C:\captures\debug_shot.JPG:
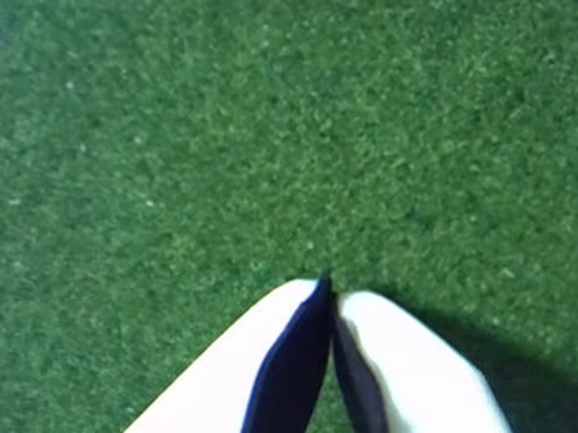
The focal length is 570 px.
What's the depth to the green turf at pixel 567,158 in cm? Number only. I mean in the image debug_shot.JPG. 11.1
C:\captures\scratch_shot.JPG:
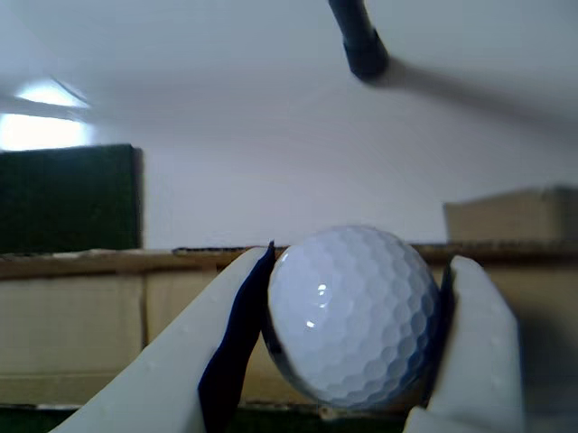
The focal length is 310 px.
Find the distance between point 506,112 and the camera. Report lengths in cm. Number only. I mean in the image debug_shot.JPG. 11.2
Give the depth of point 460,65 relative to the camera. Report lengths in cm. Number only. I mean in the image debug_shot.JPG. 11.3
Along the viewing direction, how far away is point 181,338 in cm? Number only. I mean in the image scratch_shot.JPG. 7.0
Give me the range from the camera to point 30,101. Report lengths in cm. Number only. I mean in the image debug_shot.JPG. 12.6
